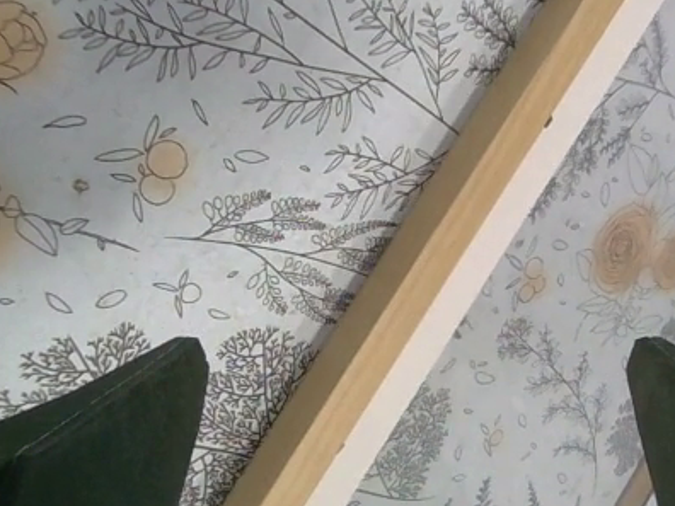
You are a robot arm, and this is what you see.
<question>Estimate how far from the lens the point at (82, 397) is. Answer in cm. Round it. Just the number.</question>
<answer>11</answer>
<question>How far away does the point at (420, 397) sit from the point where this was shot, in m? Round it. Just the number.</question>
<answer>0.26</answer>
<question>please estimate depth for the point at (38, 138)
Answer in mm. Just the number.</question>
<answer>170</answer>
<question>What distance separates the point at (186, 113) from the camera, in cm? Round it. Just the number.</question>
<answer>18</answer>
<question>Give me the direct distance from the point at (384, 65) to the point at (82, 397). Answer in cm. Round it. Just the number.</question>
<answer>13</answer>
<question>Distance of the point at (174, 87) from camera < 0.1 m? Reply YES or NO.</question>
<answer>NO</answer>
